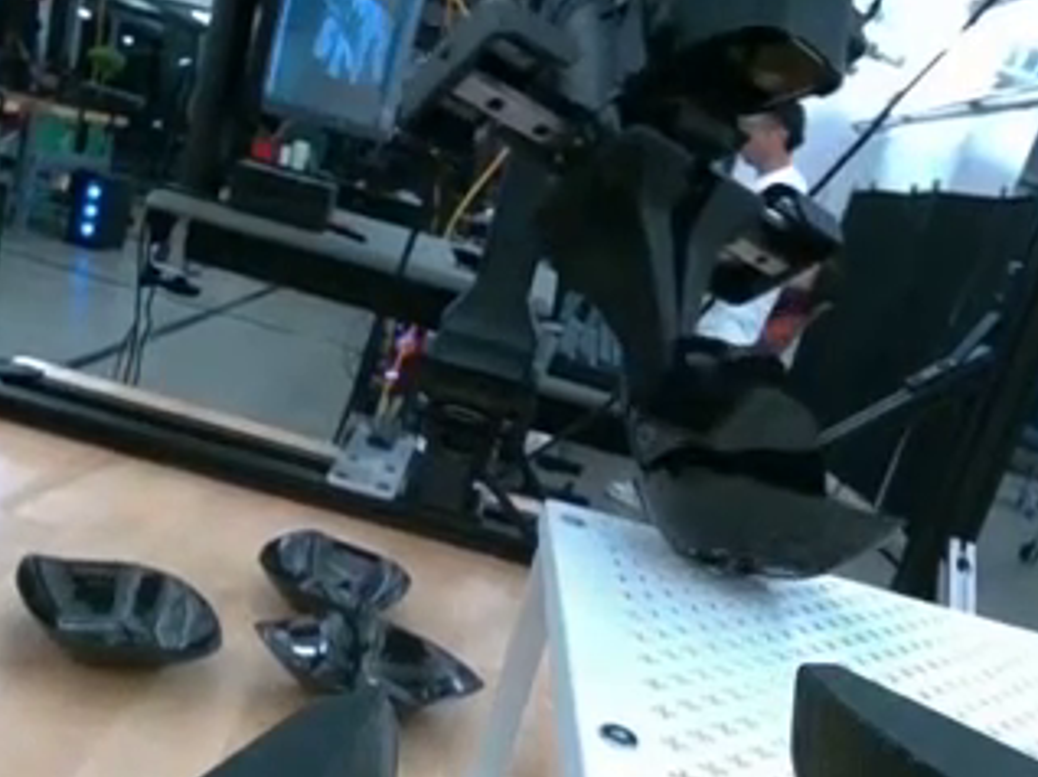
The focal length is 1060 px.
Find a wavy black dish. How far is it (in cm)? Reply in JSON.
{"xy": [128, 618], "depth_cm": 47.1}
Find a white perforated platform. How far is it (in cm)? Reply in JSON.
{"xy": [687, 641], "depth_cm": 31.3}
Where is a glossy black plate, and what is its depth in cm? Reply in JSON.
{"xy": [337, 654], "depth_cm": 49.8}
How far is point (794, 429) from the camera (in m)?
0.350
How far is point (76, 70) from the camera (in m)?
4.507
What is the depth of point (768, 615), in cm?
36.0
